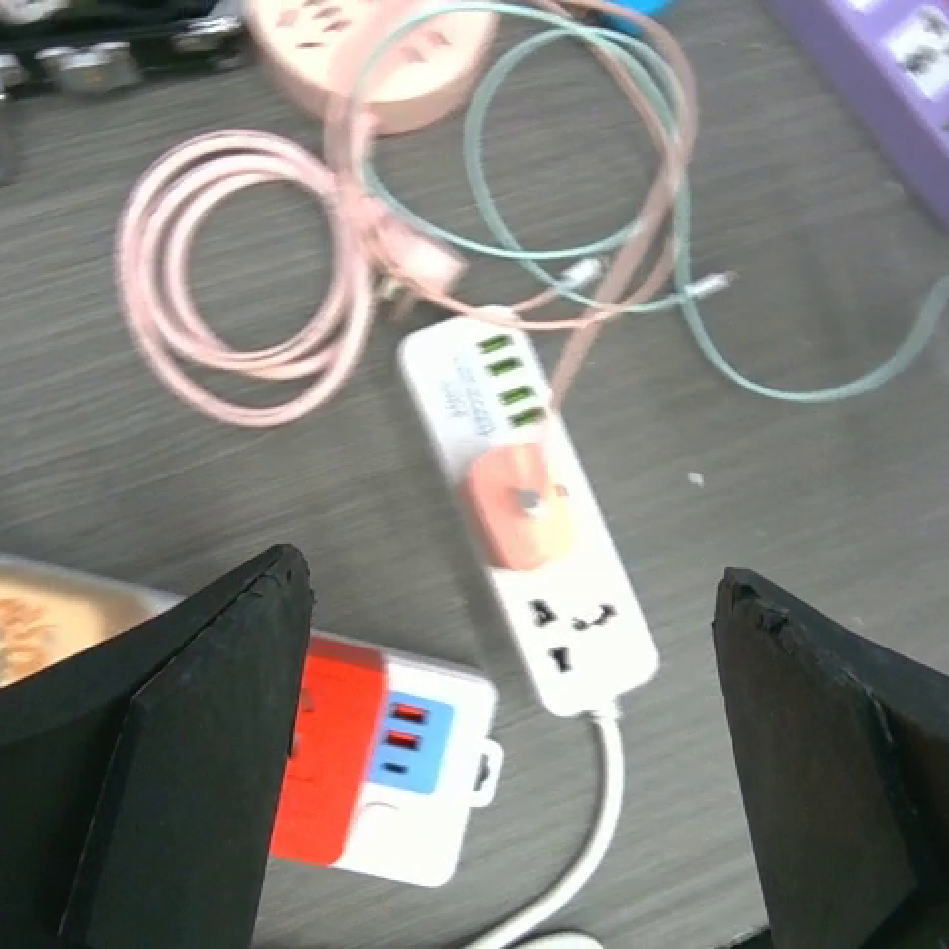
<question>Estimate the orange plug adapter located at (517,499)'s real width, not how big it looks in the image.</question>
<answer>1.3 inches</answer>
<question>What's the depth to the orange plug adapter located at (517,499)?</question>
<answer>11.2 inches</answer>
